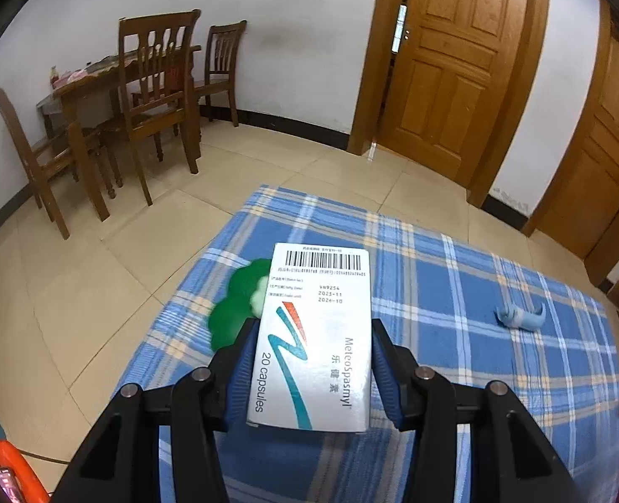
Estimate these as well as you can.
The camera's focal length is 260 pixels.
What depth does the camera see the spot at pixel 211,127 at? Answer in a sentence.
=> I'd say 6.2 ft.
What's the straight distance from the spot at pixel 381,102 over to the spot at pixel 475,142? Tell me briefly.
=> Looks like 2.3 ft.
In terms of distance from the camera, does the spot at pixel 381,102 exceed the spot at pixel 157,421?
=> Yep
